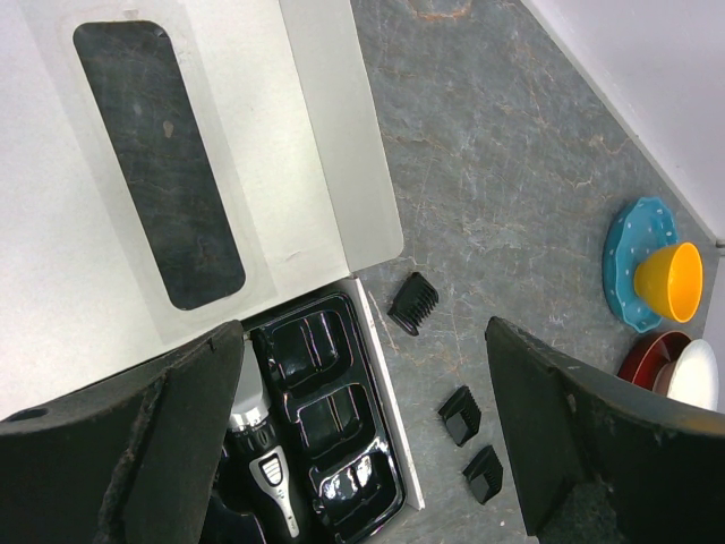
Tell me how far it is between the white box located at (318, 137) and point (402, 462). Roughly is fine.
0.25 m
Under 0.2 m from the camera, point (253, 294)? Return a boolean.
False
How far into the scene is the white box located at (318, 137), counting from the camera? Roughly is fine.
0.29 m
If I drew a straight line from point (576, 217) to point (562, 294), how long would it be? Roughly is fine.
0.10 m
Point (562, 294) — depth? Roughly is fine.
0.56 m
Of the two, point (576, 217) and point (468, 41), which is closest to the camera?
Point (468, 41)
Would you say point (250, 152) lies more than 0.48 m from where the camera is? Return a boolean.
False
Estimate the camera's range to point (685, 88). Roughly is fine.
0.56 m
